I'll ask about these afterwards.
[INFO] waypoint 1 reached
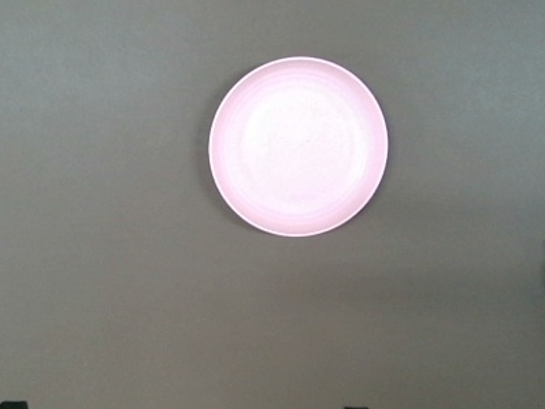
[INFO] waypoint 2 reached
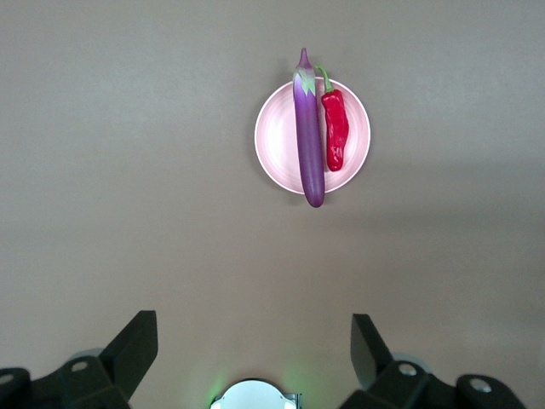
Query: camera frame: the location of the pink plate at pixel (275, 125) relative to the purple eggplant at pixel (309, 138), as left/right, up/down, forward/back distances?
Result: Left: 55 mm, then up: 31 mm, then forward: 43 mm.
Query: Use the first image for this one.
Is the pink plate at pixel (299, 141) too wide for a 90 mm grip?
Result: Yes.
